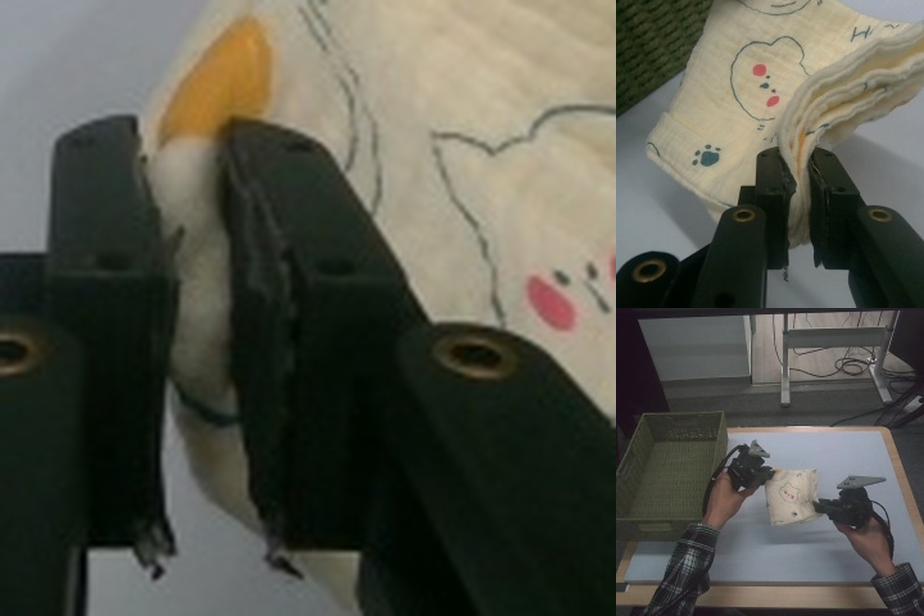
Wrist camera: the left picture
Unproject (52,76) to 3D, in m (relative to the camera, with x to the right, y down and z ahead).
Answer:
(-0.066, -0.060, 0.250)

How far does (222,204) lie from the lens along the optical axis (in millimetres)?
110

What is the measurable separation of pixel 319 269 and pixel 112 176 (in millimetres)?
26

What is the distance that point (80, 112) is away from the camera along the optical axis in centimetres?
24.7

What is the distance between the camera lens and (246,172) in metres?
0.103

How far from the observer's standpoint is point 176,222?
10.9cm

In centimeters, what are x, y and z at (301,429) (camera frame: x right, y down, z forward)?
(-0.1, 1.0, 8.5)

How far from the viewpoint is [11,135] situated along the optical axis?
0.795ft

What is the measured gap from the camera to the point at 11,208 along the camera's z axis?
235 millimetres

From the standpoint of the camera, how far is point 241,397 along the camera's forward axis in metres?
0.098

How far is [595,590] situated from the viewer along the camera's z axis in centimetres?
5.9

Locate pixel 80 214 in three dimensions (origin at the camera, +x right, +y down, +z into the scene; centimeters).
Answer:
(-2.2, -0.9, 9.2)

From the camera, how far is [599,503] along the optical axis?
6.6 centimetres
